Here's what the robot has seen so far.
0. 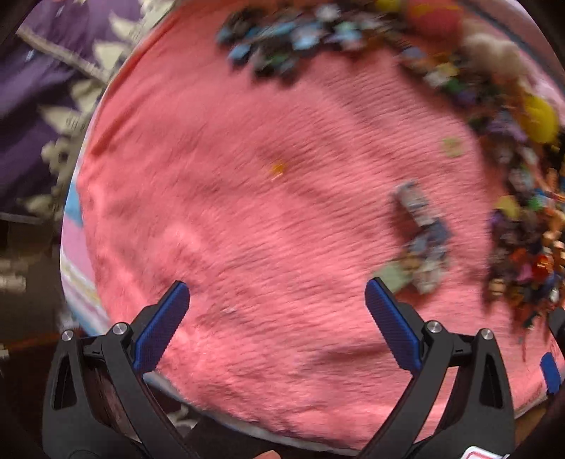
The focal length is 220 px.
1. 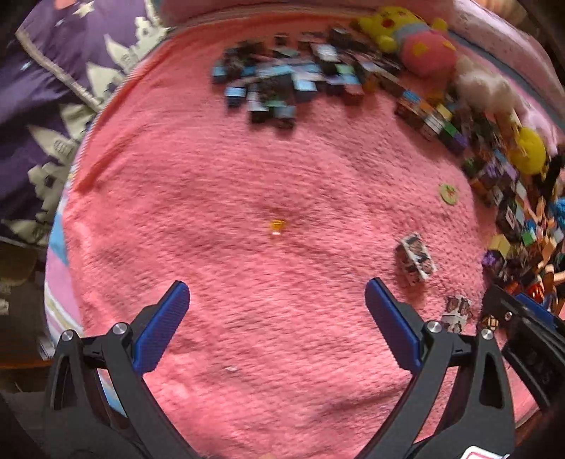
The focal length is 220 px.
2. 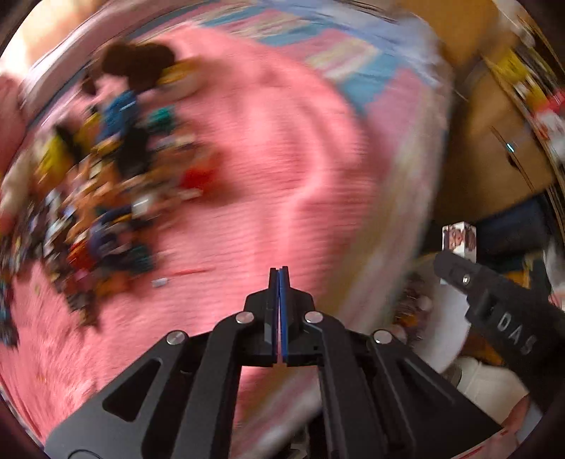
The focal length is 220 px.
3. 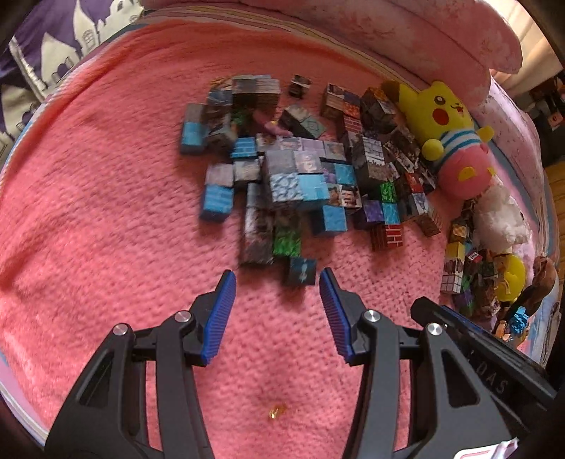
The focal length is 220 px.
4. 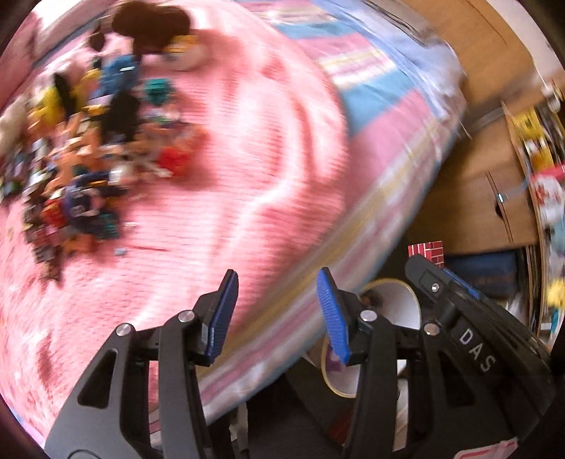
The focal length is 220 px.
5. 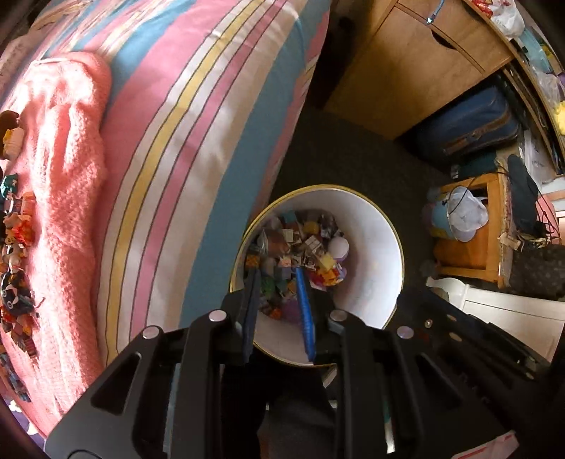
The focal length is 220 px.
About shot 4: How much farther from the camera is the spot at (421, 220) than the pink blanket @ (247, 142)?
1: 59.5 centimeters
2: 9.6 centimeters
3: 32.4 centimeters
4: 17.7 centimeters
1: 59.5 centimeters

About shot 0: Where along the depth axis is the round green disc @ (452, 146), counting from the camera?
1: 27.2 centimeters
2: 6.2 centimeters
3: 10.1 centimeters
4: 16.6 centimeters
4: 16.6 centimeters

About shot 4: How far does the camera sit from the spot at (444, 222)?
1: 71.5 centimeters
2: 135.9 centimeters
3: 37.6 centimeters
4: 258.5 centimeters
1: 71.5 centimeters

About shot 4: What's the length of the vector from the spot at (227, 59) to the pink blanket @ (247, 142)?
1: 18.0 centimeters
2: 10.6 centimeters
1: 18.0 centimeters

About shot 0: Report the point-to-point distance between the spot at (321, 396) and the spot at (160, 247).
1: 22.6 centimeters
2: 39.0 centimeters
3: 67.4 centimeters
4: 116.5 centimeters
1: 22.6 centimeters

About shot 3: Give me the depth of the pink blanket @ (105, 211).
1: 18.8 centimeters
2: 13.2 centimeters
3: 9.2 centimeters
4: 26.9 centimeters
2: 13.2 centimeters

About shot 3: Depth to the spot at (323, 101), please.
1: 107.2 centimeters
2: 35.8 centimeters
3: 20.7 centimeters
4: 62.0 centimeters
3: 20.7 centimeters

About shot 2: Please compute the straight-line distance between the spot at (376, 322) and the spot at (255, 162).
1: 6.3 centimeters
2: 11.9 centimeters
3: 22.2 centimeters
3: 22.2 centimeters

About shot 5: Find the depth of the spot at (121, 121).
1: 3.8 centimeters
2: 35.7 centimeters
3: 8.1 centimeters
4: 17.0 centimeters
4: 17.0 centimeters

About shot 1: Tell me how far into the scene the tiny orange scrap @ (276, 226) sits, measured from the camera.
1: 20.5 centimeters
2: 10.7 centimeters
1: 20.5 centimeters

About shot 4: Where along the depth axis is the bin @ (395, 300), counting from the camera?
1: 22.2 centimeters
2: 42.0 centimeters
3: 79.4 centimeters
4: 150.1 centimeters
2: 42.0 centimeters

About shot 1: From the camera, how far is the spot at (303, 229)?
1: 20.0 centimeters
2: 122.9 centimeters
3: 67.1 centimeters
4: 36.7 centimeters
1: 20.0 centimeters

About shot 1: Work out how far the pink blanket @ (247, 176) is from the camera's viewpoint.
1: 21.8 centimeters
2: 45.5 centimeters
1: 21.8 centimeters

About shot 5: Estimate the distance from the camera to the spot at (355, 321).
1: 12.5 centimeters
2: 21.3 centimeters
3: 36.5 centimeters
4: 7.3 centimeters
4: 7.3 centimeters

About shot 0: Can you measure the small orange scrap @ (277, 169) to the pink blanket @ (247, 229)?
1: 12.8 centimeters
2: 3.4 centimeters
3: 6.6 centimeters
3: 6.6 centimeters

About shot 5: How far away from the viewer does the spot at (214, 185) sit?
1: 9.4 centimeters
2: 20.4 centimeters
2: 20.4 centimeters

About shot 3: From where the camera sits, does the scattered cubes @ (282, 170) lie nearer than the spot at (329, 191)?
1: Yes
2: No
1: Yes

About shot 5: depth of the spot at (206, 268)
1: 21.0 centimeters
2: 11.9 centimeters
1: 21.0 centimeters

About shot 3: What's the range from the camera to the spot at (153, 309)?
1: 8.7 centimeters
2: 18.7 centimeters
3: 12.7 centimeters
3: 12.7 centimeters

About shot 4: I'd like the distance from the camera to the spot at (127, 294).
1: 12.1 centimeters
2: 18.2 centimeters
2: 18.2 centimeters

